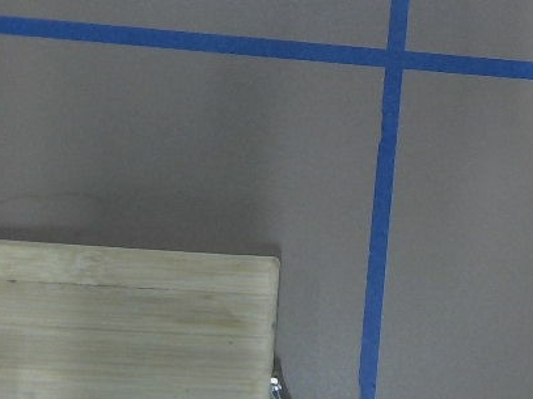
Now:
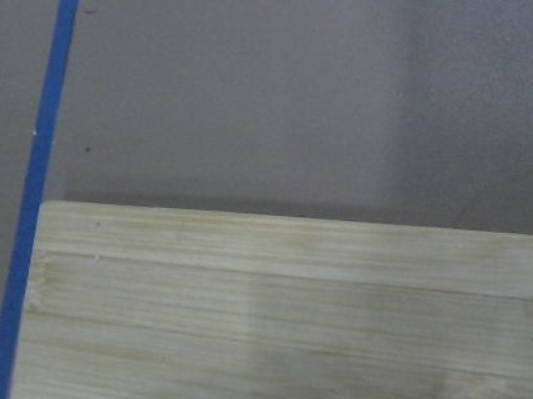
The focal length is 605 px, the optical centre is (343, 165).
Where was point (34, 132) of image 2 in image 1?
out of view
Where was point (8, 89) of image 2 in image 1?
out of view
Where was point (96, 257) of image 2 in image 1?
out of view
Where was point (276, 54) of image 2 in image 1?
out of view
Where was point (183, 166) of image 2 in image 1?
out of view
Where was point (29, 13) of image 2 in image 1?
out of view
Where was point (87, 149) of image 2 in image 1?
out of view
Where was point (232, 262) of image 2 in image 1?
out of view
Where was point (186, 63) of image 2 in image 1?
out of view
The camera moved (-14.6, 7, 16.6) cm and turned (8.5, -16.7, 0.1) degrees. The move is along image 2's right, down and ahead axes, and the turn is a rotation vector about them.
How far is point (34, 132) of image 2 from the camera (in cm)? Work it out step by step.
Same point in image 1: out of view, so can't triangulate
Depth by eye: about 26.2 cm
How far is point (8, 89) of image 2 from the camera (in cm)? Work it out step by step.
Same point in image 1: out of view, so can't triangulate
Depth by eye: about 27.0 cm
